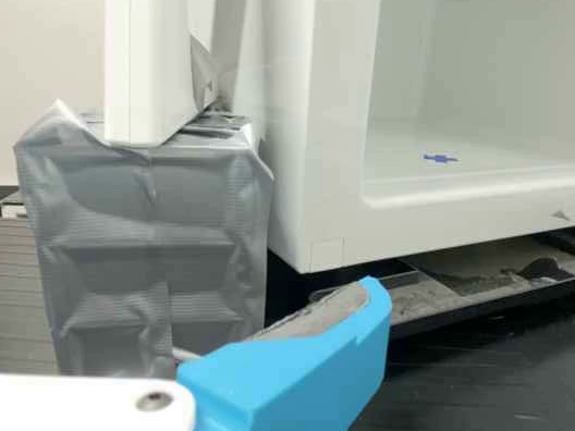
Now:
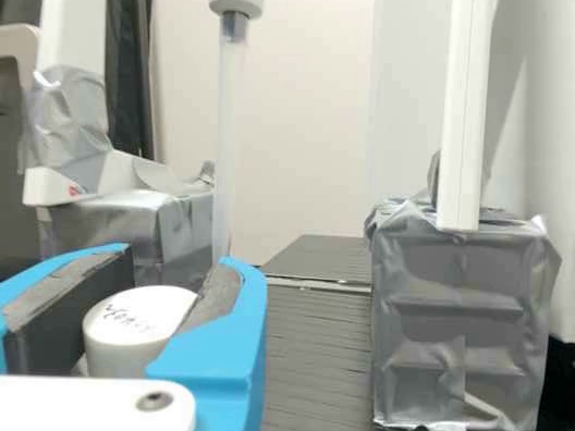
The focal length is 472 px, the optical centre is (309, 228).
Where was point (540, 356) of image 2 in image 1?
[259, 296]
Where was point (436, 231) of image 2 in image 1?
[104, 146]
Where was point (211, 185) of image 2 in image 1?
out of view
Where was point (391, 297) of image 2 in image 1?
[56, 241]
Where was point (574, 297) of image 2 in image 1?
[307, 222]
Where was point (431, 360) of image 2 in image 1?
[126, 316]
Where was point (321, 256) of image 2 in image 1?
hidden
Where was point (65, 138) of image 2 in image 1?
out of view
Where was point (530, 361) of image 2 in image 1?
[249, 304]
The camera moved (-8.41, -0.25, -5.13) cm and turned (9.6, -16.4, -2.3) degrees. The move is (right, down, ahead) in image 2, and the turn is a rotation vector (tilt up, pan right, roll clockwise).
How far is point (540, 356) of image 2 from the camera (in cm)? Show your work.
Match in image 1: (259, 296)
Lens distortion: small
With the camera's turn undone = (259, 296) rotated by (-9.6, 16.4, 2.3) degrees = (392, 382)
Parallax in x = 392 − 540 = -148 px
Pixels from centre = 392 − 309 = 83 px
Depth = (focal length × move right − pixels from centre × move ahead) / parallax = (472 × (-8.41) − 83 × (-5.13)) / (-148) = (-3969.52 − (-425.79)) / (-148) = -3543.73 / (-148) = 23.9 cm
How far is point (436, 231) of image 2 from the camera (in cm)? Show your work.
Match in image 1: (104, 146)
Lens distortion: small
With the camera's turn undone = (104, 146) rotated by (-9.6, 16.4, 2.3) degrees = (254, 225)
Parallax in x = 254 − 436 = -182 px
Pixels from centre = 254 − 309 = -55 px
Depth = (focal length × move right − pixels from centre × move ahead) / parallax = (472 × (-8.41) − (-55) × (-5.13)) / (-182) = (-3969.52 − 282.15) / (-182) = -4251.67 / (-182) = 23.4 cm
